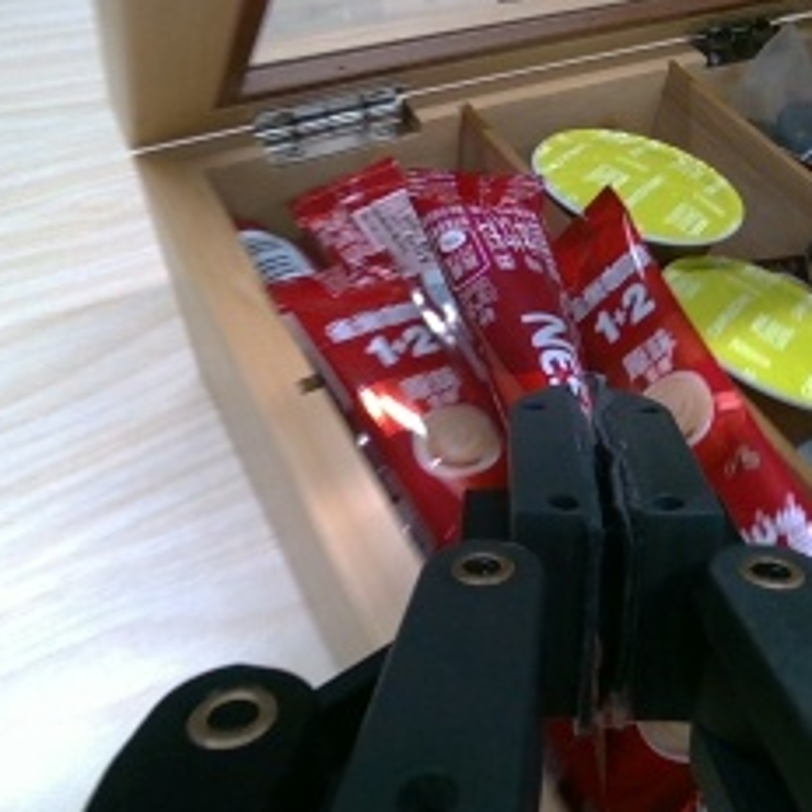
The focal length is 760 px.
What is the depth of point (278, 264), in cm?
16.6
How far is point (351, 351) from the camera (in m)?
0.140
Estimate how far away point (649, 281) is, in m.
0.150
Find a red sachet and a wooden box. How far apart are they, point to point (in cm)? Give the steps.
Red sachet: at (411, 390), depth: about 13.6 cm
Wooden box: at (579, 61), depth: about 21.5 cm
Difference in the image plane: about 10.3 cm
Depth difference = 21.5 - 13.6 = 7.9 cm
Distance = sqrt(difference in the image plane^2 + depth difference^2) = sqrt(10.3^2 + 7.9^2) = 13.0 cm
